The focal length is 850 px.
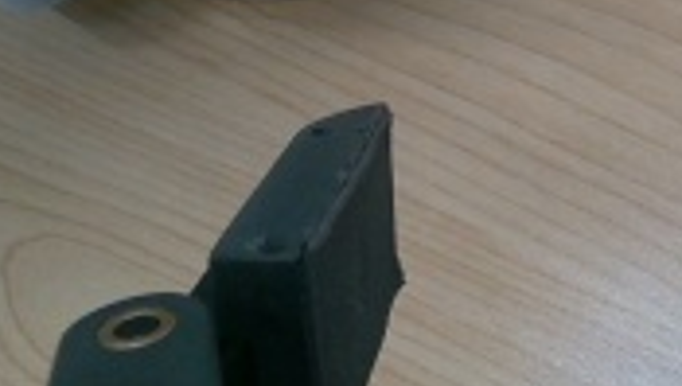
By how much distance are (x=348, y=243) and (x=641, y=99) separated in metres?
0.11

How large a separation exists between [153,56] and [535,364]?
0.12 meters

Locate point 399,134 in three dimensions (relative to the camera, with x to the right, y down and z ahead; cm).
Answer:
(1.3, -1.3, 18.5)

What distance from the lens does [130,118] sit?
0.21 m

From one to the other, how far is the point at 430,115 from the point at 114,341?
12.2 cm

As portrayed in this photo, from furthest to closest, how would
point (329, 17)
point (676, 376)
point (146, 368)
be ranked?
point (329, 17), point (676, 376), point (146, 368)

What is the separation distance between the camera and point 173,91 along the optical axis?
0.21 meters

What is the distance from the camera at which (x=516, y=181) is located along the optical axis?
170 mm

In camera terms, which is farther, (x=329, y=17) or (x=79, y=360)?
(x=329, y=17)

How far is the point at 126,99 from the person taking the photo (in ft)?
0.71

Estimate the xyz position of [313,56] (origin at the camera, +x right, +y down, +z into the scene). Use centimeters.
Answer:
(-0.6, -3.2, 20.5)

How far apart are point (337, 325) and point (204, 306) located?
0.041 feet

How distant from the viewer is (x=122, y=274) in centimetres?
18.8

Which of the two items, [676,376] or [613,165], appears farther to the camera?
[613,165]

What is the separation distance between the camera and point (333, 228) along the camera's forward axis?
79mm

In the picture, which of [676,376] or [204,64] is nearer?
[676,376]

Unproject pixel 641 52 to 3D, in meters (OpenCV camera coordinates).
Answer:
(0.065, -0.030, 0.176)

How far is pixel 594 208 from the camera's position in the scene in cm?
16.1

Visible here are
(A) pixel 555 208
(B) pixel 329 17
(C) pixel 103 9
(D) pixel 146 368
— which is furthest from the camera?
(C) pixel 103 9

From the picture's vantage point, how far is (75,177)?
0.679 ft

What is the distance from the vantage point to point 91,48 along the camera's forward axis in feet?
0.75

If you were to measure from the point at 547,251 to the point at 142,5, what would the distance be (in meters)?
0.13

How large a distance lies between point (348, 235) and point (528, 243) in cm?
8.4
